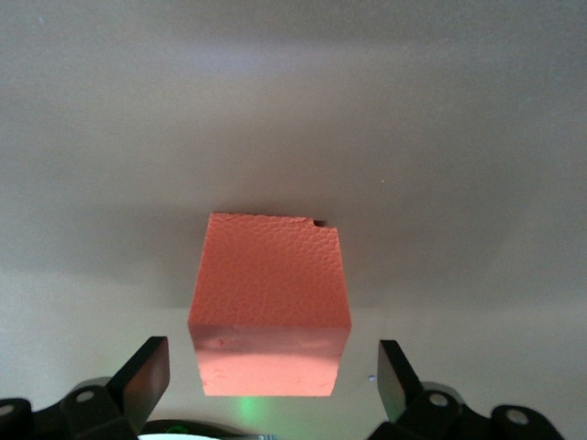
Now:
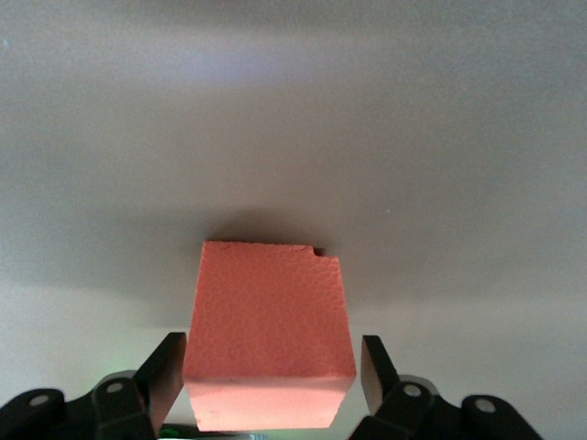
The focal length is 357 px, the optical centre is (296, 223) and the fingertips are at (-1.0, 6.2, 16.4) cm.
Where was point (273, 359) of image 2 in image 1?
[273, 311]
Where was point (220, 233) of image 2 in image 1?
[226, 207]
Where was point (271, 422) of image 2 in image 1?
[274, 386]
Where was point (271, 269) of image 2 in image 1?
[273, 237]
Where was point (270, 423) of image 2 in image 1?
[273, 388]
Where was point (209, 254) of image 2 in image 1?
[216, 223]
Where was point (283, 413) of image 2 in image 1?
[286, 377]
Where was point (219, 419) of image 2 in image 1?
[224, 381]
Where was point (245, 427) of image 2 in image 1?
[248, 395]
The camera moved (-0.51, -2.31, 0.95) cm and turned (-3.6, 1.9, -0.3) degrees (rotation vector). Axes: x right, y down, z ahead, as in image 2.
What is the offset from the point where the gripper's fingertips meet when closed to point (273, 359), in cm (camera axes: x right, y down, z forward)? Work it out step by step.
In image 1: (273, 311)
Lens distortion: small
Without the rotation = (273, 311) rotated by (3.6, -1.9, 0.3) degrees = (261, 288)
Disparity in y = 288 − 359 = -71 px
Pixels from centre = 288 − 223 = 65 px
Depth = (focal length × move down − pixels from centre × move ahead) ÷ disparity = (357 × (-2.31) − 65 × 0.95) ÷ (-71) = (-824.67 − 61.75) ÷ (-71) = -886.42 ÷ (-71) = 12.5 cm
Right of the camera = (x − centre x) × depth ÷ focal length = (273 − 296) × 12.5 ÷ 357 = -0.8 cm
Down from the camera = (y − centre y) × depth ÷ focal length = (359 − 223) × 12.5 ÷ 357 = 4.8 cm
Offset = (right, down, depth) − fingertips = (-0.8, 4.8, 12.5) − (-1.0, 6.2, 16.4) = (0.2, -1.4, -3.9) cm
Would closing now pinch that exact spot? maybe
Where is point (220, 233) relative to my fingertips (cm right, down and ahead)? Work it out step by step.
In image 1: (226, 207)
Lens distortion: small
Without the rotation = (226, 207) rotated by (3.6, -1.9, 0.3) degrees = (213, 184)
Disparity in y = 184 − 233 = -49 px
Pixels from centre = 184 − 223 = -39 px
Depth = (focal length × move down − pixels from centre × move ahead) ÷ disparity = (357 × (-2.31) − (-39) × 0.95) ÷ (-49) = (-824.67 − (-37.05)) ÷ (-49) = -787.62 ÷ (-49) = 16.1 cm
Right of the camera = (x − centre x) × depth ÷ focal length = (220 − 296) × 16.1 ÷ 357 = -3.4 cm
Down from the camera = (y − centre y) × depth ÷ focal length = (233 − 223) × 16.1 ÷ 357 = 0.5 cm
Offset = (right, down, depth) − fingertips = (-3.4, 0.5, 16.1) − (-1.0, 6.2, 16.4) = (-2.4, -5.7, -0.3) cm
Would closing now pinch that exact spot? no
